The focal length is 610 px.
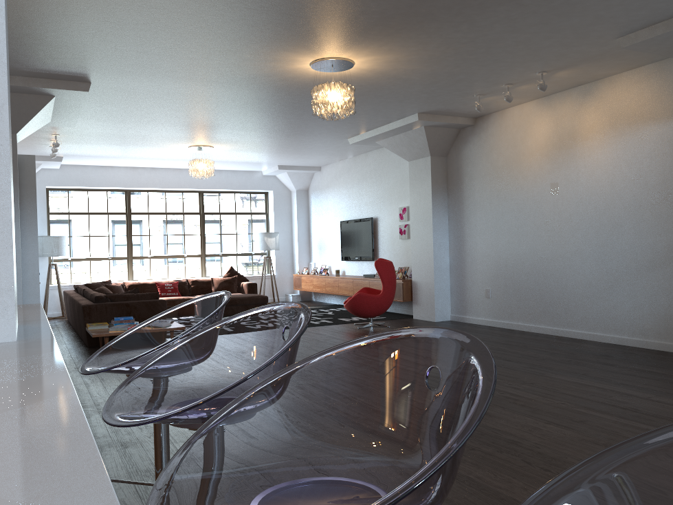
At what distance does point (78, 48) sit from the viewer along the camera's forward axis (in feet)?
17.7

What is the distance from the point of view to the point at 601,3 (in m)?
4.71

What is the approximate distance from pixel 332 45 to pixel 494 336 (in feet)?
13.7

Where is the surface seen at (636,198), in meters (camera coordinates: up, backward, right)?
(0.58, -6.54, 3.23)

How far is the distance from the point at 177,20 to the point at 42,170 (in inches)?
328

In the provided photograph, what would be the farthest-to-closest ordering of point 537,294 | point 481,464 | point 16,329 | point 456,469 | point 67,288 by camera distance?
1. point 67,288
2. point 537,294
3. point 481,464
4. point 16,329
5. point 456,469

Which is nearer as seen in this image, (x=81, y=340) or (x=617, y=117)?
(x=617, y=117)

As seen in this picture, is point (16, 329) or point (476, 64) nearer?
point (16, 329)

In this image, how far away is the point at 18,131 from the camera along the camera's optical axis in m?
6.77

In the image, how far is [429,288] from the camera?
9452 millimetres

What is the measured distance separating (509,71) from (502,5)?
1.89 meters

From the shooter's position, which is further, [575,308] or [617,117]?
[575,308]

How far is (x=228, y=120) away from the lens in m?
8.46

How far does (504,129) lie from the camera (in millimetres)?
8310

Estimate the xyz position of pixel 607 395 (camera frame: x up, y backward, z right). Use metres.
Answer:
(-1.07, -4.55, 2.03)

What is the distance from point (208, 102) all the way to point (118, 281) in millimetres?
6639

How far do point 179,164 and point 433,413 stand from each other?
12.2 metres

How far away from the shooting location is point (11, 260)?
7.07 feet

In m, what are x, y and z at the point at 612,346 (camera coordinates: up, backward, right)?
(-1.03, -6.67, 3.03)

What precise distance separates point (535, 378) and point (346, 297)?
748 centimetres

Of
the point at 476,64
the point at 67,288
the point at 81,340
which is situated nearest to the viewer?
the point at 476,64

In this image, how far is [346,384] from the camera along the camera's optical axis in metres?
1.08

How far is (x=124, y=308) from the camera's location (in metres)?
7.95
